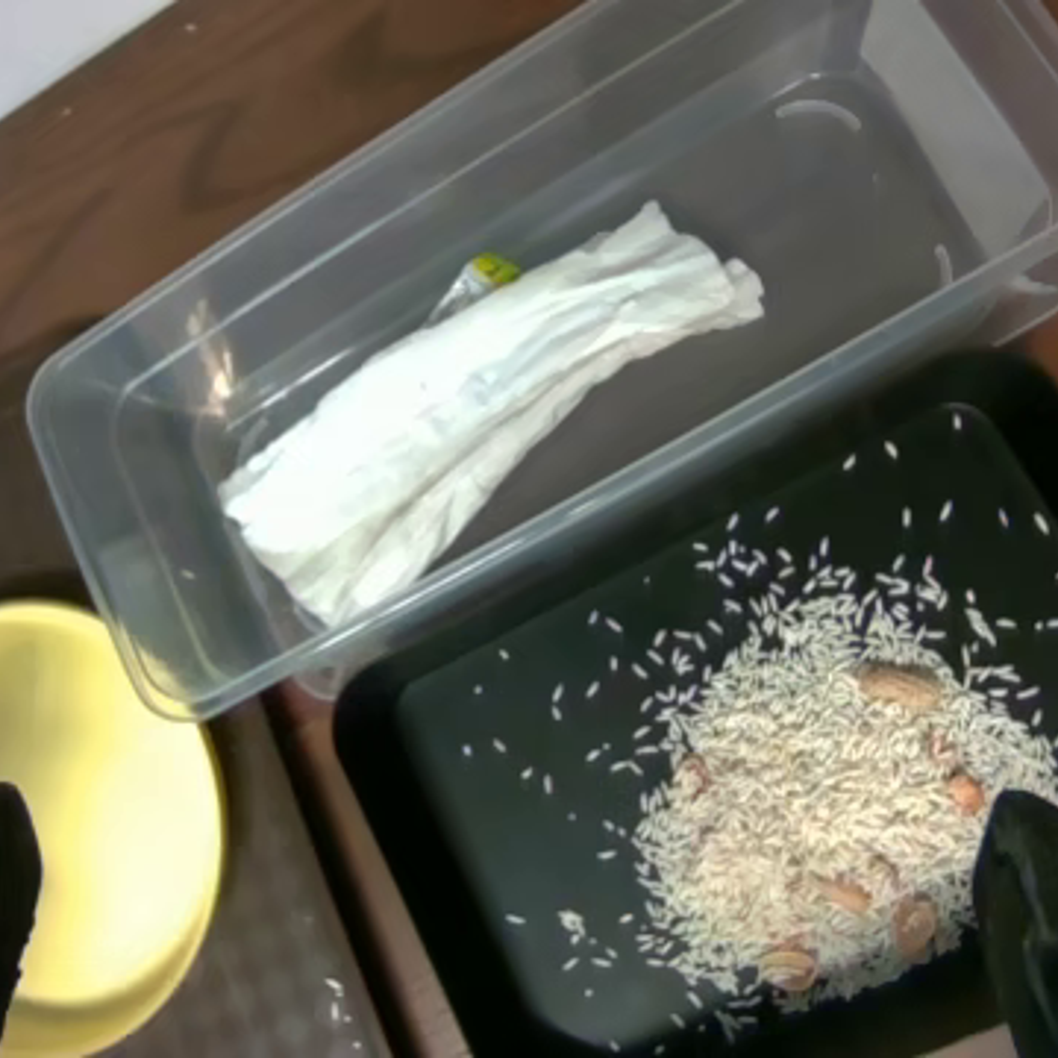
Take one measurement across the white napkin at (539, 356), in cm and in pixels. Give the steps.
Physical size ≈ 19.5 cm
Opposite edges: (267, 565), (694, 238)
Size in the image = √((694 − 267)² + (565 − 238)²) = 538 px
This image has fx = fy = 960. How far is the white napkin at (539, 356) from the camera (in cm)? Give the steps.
Depth = focal length × physical size ÷ size in the image = 960 × 19.5 ÷ 538 = 34.8 cm
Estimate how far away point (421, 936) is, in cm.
34.0
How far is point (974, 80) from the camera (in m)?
0.279
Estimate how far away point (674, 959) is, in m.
0.342
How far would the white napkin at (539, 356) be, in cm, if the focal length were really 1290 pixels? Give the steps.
Depth = focal length × physical size ÷ size in the image = 1290 × 19.5 ÷ 538 = 46.8 cm
